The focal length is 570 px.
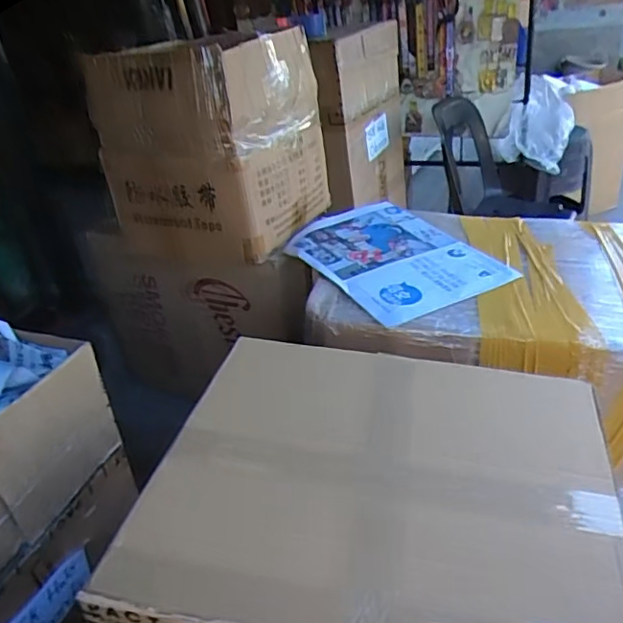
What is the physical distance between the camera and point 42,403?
0.716 m

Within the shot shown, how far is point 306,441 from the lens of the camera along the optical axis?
0.608m

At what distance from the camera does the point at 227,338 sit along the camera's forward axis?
48.00 inches

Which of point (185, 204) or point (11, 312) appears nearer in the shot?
point (185, 204)

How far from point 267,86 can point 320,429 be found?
2.167 feet

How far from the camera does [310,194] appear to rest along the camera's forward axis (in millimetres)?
1171

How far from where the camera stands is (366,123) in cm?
156.5

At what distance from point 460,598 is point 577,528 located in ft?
0.452

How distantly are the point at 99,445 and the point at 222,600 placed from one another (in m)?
0.439

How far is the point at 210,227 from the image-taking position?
104.0 centimetres

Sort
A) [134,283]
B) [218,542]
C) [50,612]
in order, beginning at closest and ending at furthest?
[218,542], [50,612], [134,283]

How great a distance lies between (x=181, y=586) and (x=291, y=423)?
20.8 centimetres

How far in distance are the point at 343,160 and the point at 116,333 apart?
2.378ft

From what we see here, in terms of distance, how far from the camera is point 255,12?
1892mm

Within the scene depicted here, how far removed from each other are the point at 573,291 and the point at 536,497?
1.508 ft

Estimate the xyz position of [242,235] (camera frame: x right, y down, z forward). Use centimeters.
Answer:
(-12.5, -13.9, 104.3)

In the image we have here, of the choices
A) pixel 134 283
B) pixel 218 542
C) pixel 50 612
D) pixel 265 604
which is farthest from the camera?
pixel 134 283

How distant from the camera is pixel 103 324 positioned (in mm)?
1382

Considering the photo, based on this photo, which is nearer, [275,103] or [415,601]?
[415,601]

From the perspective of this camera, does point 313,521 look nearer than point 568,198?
Yes

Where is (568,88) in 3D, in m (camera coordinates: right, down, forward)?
(1.007, -0.872, 2.234)

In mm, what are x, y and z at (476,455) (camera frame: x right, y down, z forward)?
(172, 150, 594)

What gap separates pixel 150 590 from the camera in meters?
0.462
